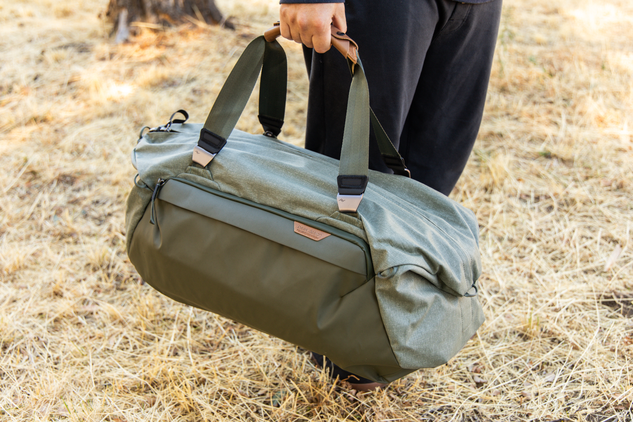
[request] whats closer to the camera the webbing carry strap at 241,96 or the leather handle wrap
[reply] Closer: the leather handle wrap
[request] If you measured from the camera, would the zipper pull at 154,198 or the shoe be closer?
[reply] That would be the zipper pull.
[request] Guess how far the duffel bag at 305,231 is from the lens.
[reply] Roughly 68 cm.
